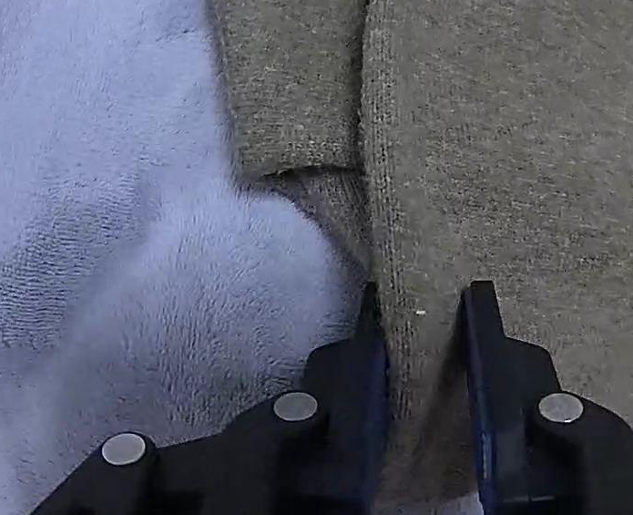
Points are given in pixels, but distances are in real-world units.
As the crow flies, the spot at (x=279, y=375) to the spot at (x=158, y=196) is 53 millimetres.
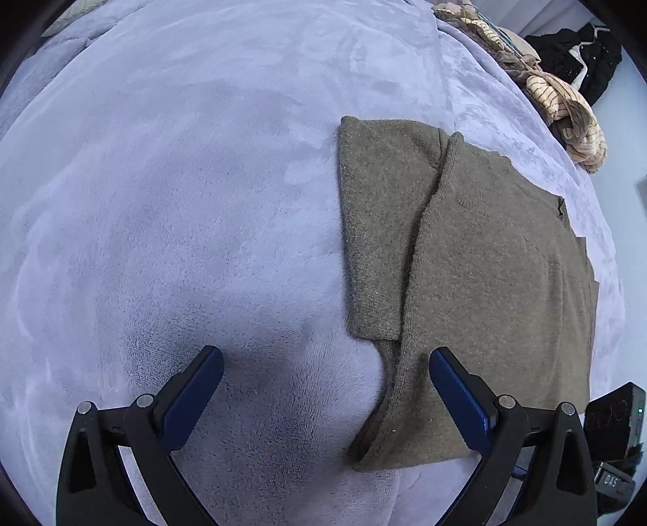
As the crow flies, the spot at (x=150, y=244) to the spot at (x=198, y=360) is 70 millimetres.
